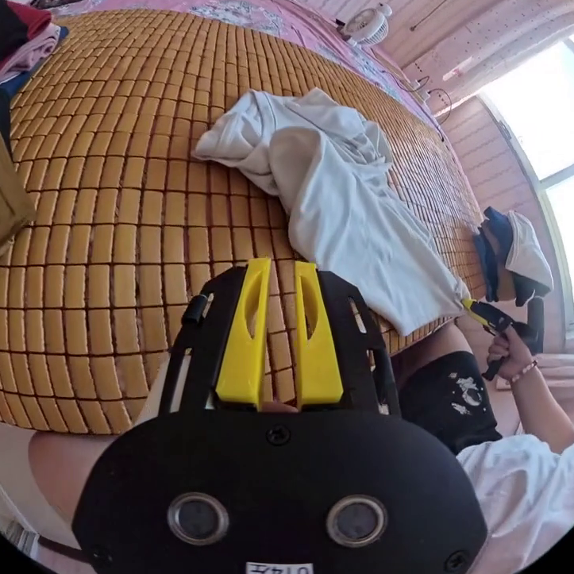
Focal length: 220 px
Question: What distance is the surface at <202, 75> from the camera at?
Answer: 0.25 m

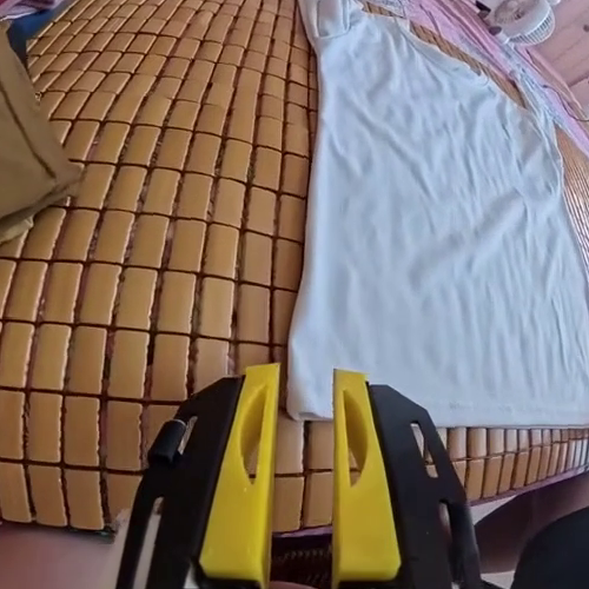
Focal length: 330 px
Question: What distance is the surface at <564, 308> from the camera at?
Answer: 0.36 m

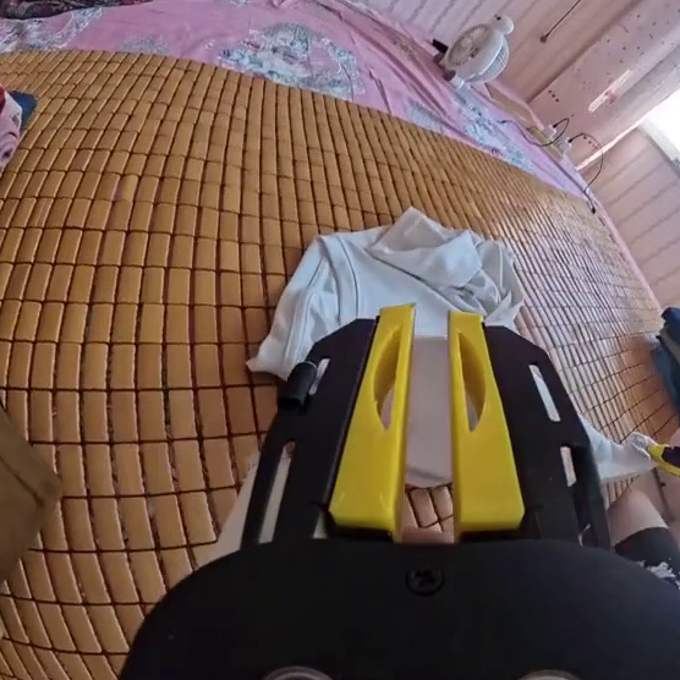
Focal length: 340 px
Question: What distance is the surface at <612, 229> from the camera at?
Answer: 0.98 m

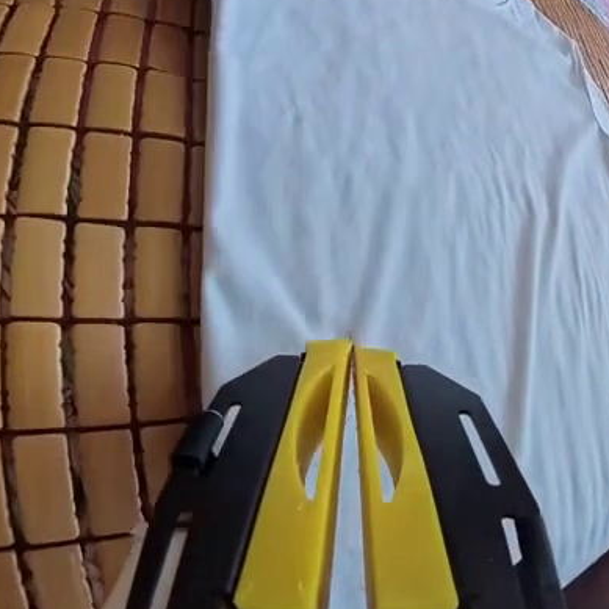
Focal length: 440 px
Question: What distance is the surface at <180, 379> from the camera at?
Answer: 0.17 m

